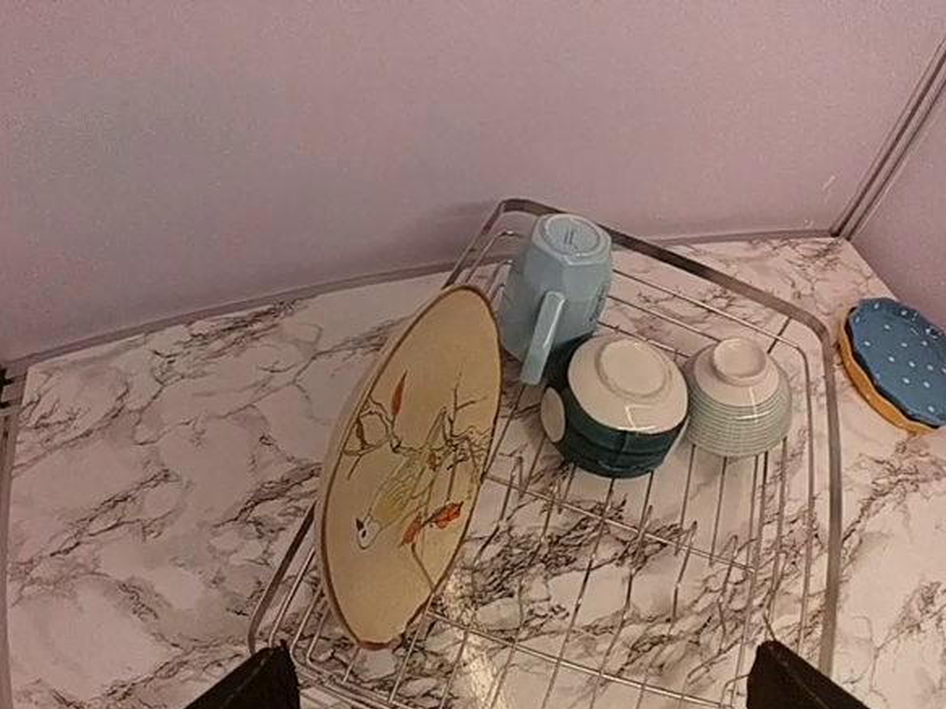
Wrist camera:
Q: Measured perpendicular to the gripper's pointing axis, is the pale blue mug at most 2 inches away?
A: Yes
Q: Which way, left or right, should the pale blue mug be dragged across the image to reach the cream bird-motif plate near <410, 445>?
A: Left
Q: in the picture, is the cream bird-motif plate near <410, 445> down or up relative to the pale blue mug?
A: Down
